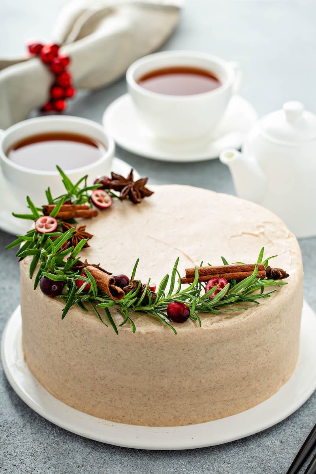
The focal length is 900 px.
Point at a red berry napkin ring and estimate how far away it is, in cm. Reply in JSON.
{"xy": [59, 73], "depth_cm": 95.2}
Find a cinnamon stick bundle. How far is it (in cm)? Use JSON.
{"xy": [233, 273], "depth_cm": 60.8}
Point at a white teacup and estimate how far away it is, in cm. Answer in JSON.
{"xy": [182, 106], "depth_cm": 86.0}
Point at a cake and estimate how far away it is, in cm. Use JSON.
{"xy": [155, 350], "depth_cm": 58.9}
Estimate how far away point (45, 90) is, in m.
0.95
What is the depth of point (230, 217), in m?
0.68
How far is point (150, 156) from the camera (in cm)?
88.4
